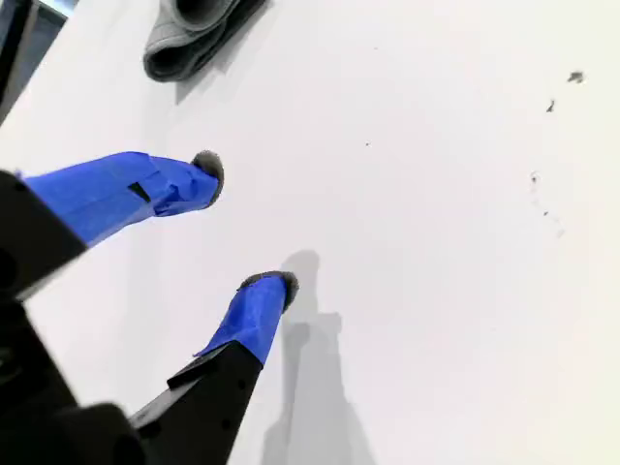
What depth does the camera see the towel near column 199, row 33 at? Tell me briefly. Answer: Roughly 9.3 in from the viewpoint.
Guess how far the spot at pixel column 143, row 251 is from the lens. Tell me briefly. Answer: About 9.9 in from the camera.
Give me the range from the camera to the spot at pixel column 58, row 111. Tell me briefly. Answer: Its depth is about 16.8 in.
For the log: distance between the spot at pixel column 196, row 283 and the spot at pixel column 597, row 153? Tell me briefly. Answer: They're about 6.7 in apart.
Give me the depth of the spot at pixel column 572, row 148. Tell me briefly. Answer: Maybe 4.5 in.
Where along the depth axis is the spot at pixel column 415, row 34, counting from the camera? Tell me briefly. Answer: Close to 6.3 in.
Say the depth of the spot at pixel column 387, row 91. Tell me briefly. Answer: Its depth is about 6.4 in.
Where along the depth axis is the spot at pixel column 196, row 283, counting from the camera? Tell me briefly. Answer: Approximately 8.3 in.
